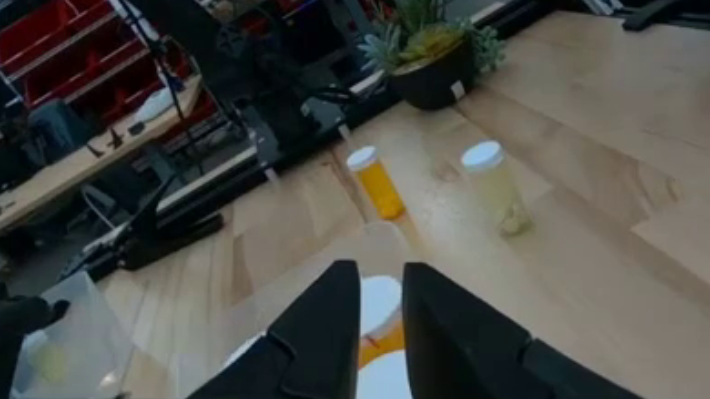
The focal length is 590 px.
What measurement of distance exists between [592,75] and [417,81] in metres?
0.178

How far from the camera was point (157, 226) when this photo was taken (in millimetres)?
727

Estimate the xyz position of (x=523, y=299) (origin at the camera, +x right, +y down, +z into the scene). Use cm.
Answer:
(9.8, 5.8, 34.7)

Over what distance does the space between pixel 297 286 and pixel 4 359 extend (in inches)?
8.91

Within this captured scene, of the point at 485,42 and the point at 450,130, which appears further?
the point at 485,42

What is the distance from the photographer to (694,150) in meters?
0.381

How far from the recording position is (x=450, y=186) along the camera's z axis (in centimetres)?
49.9

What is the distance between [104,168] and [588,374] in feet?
7.448

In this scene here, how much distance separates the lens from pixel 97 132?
3.537 m

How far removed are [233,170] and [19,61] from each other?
134.60 inches

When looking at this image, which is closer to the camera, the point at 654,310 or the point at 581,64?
the point at 654,310

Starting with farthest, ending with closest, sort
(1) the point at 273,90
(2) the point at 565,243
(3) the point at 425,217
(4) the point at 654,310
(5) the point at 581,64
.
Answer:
(1) the point at 273,90 > (5) the point at 581,64 > (3) the point at 425,217 > (2) the point at 565,243 > (4) the point at 654,310

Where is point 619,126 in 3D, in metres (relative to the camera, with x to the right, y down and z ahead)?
(0.200, -0.055, 0.450)

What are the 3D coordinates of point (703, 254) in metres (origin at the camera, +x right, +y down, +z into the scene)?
(0.180, 0.028, 0.309)

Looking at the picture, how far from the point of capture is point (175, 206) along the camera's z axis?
0.771m

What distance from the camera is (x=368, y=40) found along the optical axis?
27.34 inches

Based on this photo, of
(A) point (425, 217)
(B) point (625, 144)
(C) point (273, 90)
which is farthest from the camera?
(C) point (273, 90)

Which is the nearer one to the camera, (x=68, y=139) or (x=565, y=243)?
(x=565, y=243)

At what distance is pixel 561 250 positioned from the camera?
366 mm

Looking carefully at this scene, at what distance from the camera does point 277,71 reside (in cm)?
71.9

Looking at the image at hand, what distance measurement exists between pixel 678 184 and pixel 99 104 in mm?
3710

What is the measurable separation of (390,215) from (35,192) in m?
2.293

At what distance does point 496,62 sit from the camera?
66.6cm
